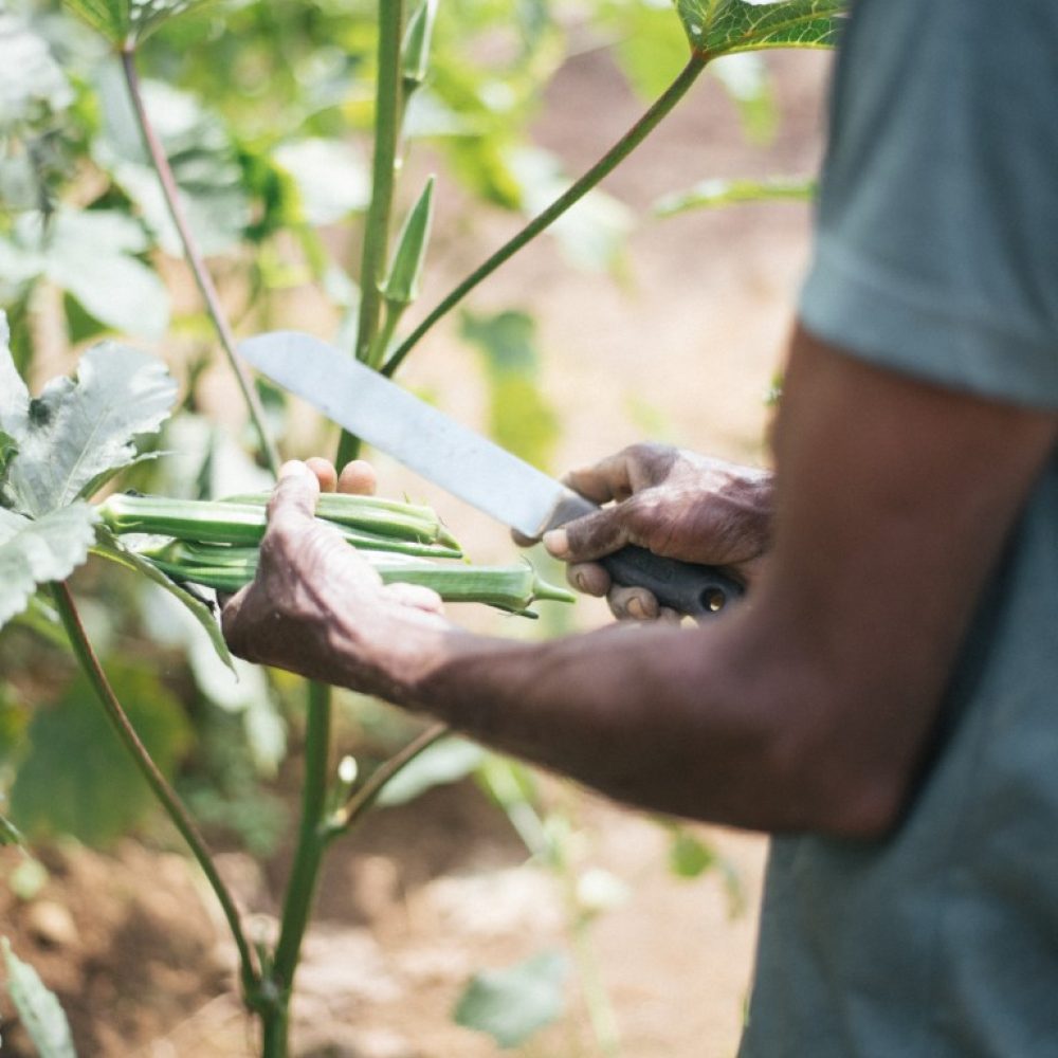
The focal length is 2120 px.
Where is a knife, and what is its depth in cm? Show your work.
Location: (468, 462)
Edges: (248, 340), (722, 606)
Apparent span = √((722 − 248)² + (606 − 340)²) = 544 px
Physical span ≈ 28.0 cm
Depth = focal length × physical span ÷ apparent span = 2120 × 28.0 ÷ 544 = 109.1 cm
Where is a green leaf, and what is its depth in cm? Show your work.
Location: (95, 759)
Edges: (25, 833), (163, 687)
Apparent span = √((163 − 25)² + (833 − 687)²) = 201 px
Physical span ≈ 14.9 cm
Depth = focal length × physical span ÷ apparent span = 2120 × 14.9 ÷ 201 = 157.2 cm
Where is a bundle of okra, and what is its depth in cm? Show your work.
Location: (356, 518)
Edges: (102, 518), (571, 595)
Apparent span = √((571 − 102)² + (595 − 518)²) = 475 px
Physical span ≈ 23.7 cm
Depth = focal length × physical span ÷ apparent span = 2120 × 23.7 ÷ 475 = 105.8 cm
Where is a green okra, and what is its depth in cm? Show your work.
Location: (387, 567)
Edges: (146, 554), (571, 593)
Apparent span = √((571 − 146)² + (593 − 554)²) = 427 px
Physical span ≈ 21.1 cm
Depth = focal length × physical span ÷ apparent span = 2120 × 21.1 ÷ 427 = 104.8 cm
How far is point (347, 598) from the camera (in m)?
0.929
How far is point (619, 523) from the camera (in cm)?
107.9
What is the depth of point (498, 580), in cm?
106.3
